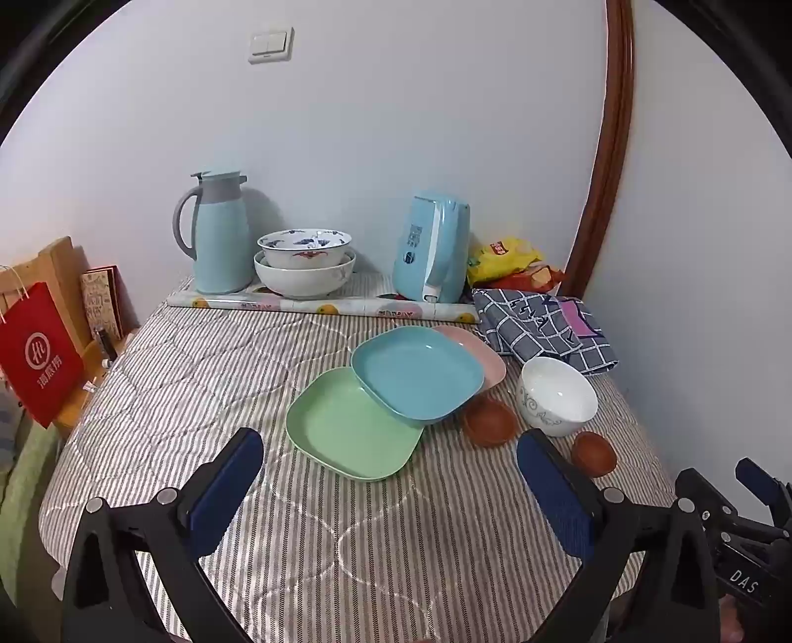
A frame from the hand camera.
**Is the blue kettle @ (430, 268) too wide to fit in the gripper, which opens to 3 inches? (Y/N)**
Y

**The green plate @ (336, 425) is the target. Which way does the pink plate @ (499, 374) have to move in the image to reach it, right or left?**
left

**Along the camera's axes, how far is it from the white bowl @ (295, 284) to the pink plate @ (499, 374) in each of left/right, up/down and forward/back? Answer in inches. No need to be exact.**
12 inches to the right; 6 inches down; 3 inches back

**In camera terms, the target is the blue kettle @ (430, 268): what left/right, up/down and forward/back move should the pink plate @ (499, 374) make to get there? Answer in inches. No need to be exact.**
3 inches to the left; 7 inches up; 4 inches forward

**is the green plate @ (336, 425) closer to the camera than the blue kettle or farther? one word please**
closer

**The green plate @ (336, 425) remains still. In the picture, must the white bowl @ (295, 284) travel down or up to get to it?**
down

